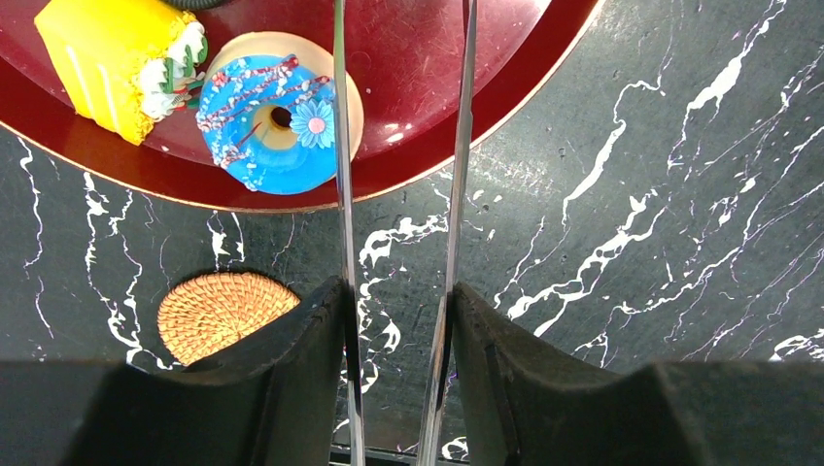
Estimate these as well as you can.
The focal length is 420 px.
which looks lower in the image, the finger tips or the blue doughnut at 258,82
The finger tips.
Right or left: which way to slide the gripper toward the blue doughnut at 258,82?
Left.
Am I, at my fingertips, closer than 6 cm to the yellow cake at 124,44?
Nope.
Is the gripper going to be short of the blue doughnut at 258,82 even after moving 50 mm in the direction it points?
Yep.
